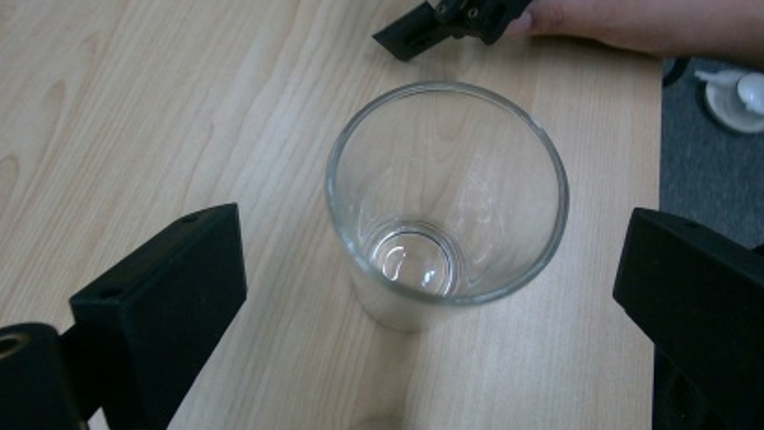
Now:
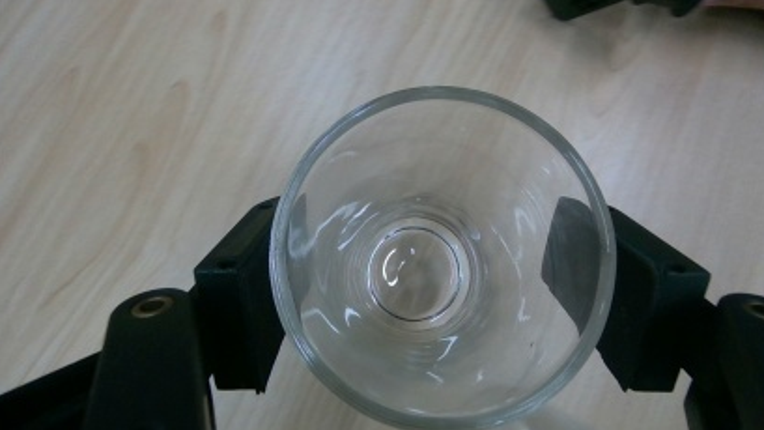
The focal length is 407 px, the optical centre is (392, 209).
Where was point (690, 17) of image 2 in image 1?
[513, 47]
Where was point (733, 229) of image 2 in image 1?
[585, 228]
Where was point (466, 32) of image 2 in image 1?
[314, 79]
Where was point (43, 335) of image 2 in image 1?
out of view
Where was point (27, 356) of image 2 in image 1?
out of view
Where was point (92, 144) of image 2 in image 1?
out of view
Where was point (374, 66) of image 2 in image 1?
[225, 119]
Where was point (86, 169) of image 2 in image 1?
out of view
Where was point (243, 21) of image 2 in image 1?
[85, 89]
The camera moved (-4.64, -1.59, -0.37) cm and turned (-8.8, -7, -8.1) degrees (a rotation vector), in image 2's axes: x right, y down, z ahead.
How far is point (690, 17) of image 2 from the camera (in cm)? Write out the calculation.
Match in image 1: (513, 47)
Lens distortion: small
Corrected for the turn = (513, 47) rotated by (8.8, 7, 8.1) degrees = (611, -16)
Shift in x = 611 - 690 = -79 px
Pixels from centre = 611 - 392 = 219 px
Depth = (focal length * move right - pixels from centre * move ahead) / shift = (407 * (-4.64) - 219 * (-0.37)) / (-79) = (-1888.48 - (-81.03)) / (-79) = -1807.45 / (-79) = 22.9 cm
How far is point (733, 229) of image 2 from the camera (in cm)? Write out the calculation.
Match in image 1: (585, 228)
Lens distortion: small
Corrected for the turn = (585, 228) rotated by (8.8, 7, 8.1) degrees = (649, 197)
Shift in x = 649 - 733 = -84 px
Pixels from centre = 649 - 392 = 257 px
Depth = (focal length * move right - pixels from centre * move ahead) / shift = (407 * (-4.64) - 257 * (-0.37)) / (-84) = (-1888.48 - (-95.09)) / (-84) = -1793.39 / (-84) = 21.3 cm
